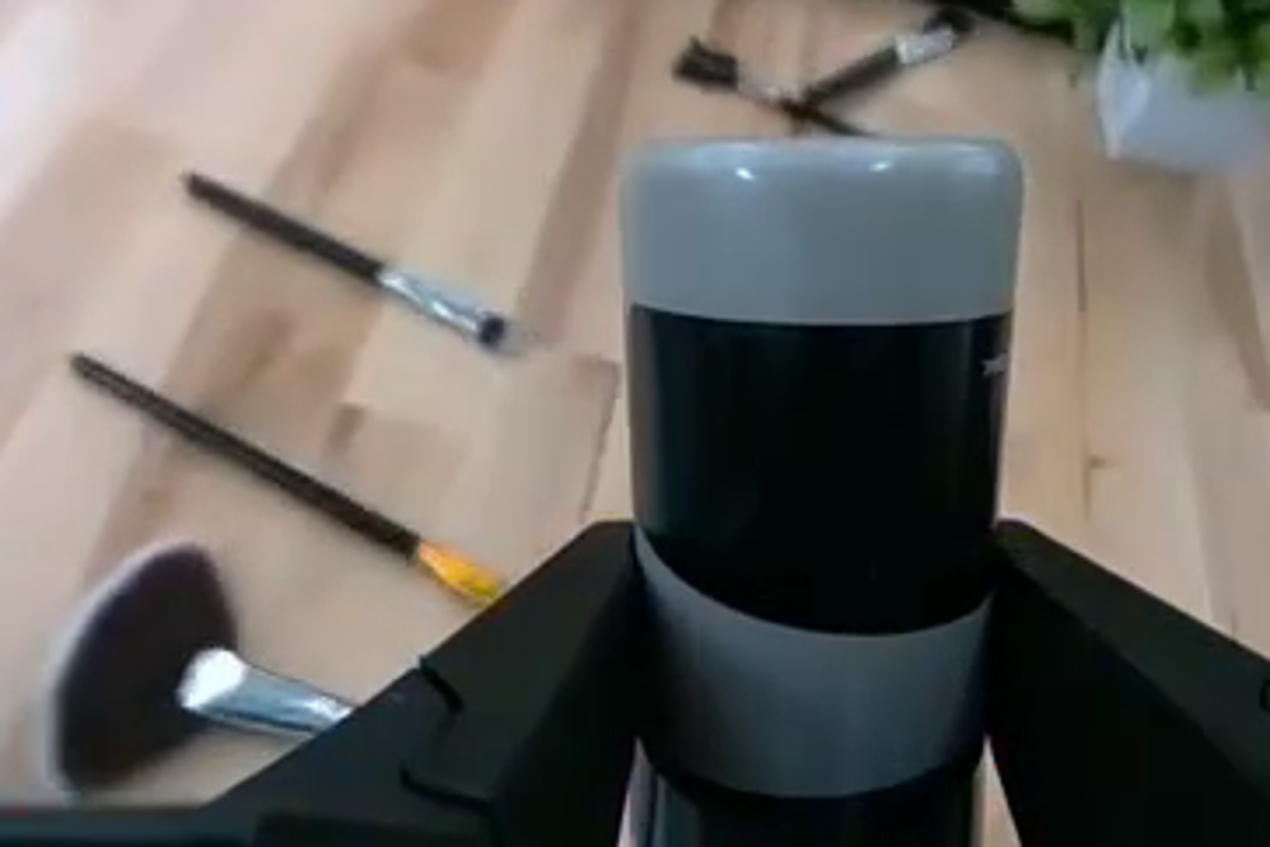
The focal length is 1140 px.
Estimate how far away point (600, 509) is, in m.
0.37
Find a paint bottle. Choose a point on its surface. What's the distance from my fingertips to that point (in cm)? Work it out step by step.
Where the fingertips would meet: at (814, 566), depth ≈ 11.0 cm
Paint bottle: at (827, 516), depth ≈ 8.6 cm
Ahead = object depth - fingertip depth = 8.6 - 11.0 = -2.4 cm
Right of the fingertips ≈ -0.1 cm
Down from the fingertips ≈ -0.8 cm
Straight-line distance = √(ahead² + right² + down²) = √((-2.4)² + (-0.1)² + (-0.8)²) = 2.5 cm
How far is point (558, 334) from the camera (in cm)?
40.9
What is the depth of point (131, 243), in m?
0.39
